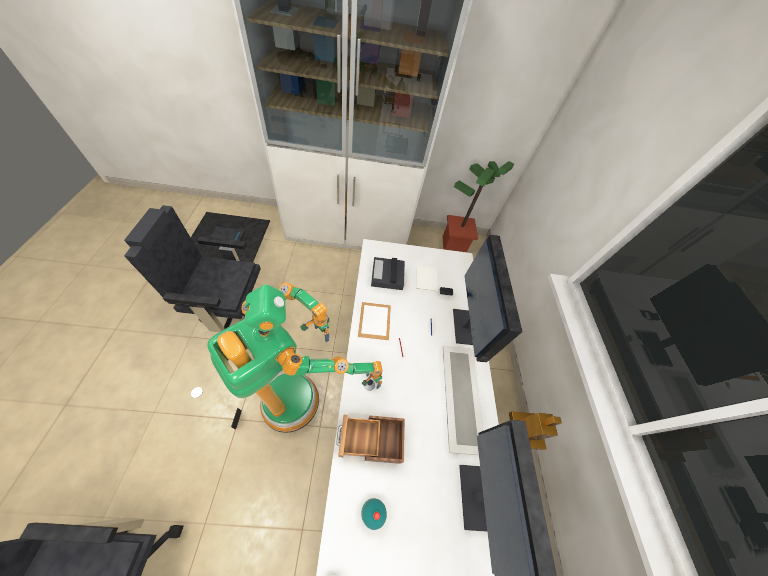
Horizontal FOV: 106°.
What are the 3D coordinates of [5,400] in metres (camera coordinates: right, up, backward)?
(-2.657, -0.790, -2.025)

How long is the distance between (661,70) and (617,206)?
27.99 inches

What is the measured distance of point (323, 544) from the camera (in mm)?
1255

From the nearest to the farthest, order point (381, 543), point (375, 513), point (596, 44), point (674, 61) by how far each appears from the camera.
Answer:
point (375, 513) < point (381, 543) < point (674, 61) < point (596, 44)

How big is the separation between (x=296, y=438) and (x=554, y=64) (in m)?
3.398

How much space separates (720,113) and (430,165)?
6.543 feet

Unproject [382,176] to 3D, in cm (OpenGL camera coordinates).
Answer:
(-1.3, 94.5, -244.6)

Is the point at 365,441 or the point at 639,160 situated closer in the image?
the point at 365,441

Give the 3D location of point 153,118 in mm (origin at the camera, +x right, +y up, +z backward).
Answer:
(-2155, 1584, -2697)

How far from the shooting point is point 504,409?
2420 mm

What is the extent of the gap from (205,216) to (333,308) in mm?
1836

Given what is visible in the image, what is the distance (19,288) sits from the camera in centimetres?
249.3

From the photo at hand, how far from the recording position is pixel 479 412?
164.1 centimetres

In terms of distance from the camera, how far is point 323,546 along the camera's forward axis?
1.251 m

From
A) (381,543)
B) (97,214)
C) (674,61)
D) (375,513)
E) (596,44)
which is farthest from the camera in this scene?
(97,214)

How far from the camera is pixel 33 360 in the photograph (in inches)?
86.22

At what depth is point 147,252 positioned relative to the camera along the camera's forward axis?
171.9 cm

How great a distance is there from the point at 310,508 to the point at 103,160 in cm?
396.9

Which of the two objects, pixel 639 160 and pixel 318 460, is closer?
pixel 639 160

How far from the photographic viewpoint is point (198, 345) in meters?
2.407

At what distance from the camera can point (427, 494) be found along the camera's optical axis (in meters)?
1.403

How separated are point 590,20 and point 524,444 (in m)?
2.725

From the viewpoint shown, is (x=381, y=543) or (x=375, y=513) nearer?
(x=375, y=513)
